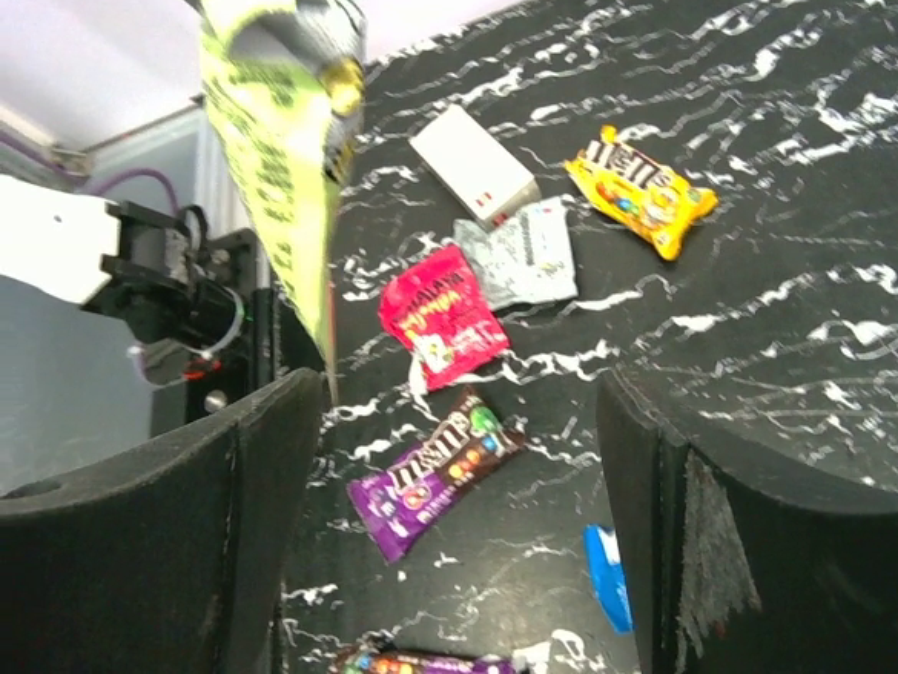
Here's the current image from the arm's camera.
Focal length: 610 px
[request] What's the depth to the purple-brown packet at <404, 498>? Roughly is fine. Say it as you would aloud.
[reply] forty-two centimetres
[request] The purple-brown packet at <404, 498> sideways from the fingers: how far? Roughly is fine. Say it as you would aloud.
[reply] left five centimetres
[request] How far away from the fingertips is the white box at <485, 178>? Roughly is fine. Say it as you would aloud.
[reply] thirty-seven centimetres
